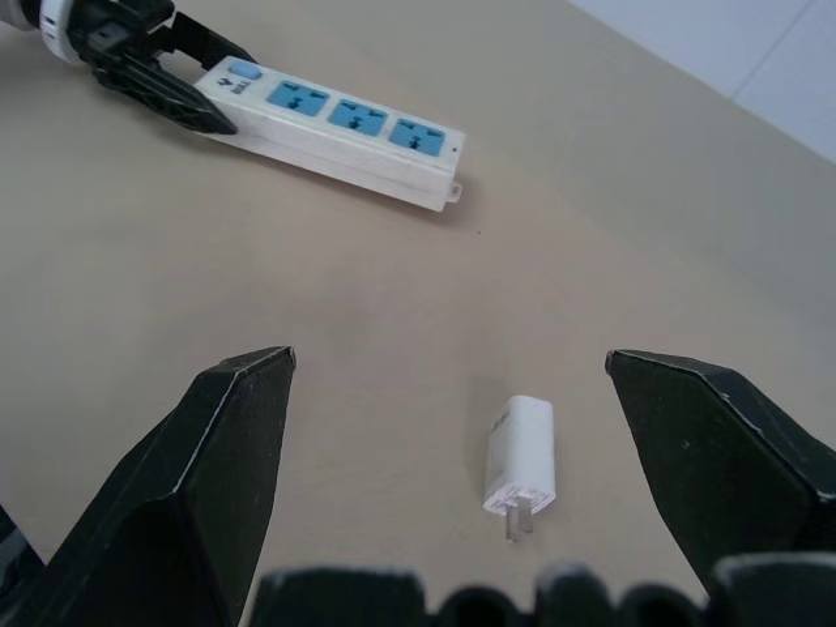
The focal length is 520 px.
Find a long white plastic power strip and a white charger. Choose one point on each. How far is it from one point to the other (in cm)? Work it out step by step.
Long white plastic power strip: at (294, 120), depth ≈ 32.9 cm
White charger: at (520, 444), depth ≈ 24.0 cm
Offset in the image plane ≈ 22.3 cm
Depth offset = 32.9 - 24.0 = 8.9 cm
Straight-line distance = √(offset in the image plane² + depth offset²) = √(22.3² + 8.9²) = 24.0 cm
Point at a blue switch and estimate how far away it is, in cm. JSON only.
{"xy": [239, 68], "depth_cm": 35.0}
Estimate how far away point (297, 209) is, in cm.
34.0
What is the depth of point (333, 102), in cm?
35.5
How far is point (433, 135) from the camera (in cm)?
36.8
